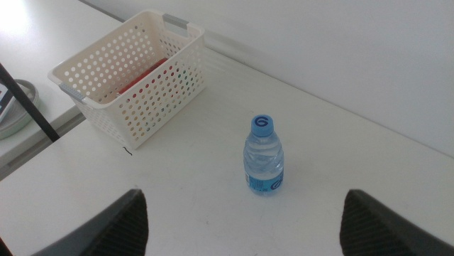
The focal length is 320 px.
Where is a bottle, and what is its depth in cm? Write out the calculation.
Pixel: (264, 156)
Edges: (243, 153), (283, 153)
Apparent span = 283 - 243 = 40 px
Real span ≈ 6.1 cm
Distance from the camera = focal length * real span / apparent span = 320 * 6.1 / 40 = 48.8 cm
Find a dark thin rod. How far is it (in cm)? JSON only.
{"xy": [29, 103], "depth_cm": 59.2}
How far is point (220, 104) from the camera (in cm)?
70.1
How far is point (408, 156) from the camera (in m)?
0.57
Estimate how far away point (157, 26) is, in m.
0.72
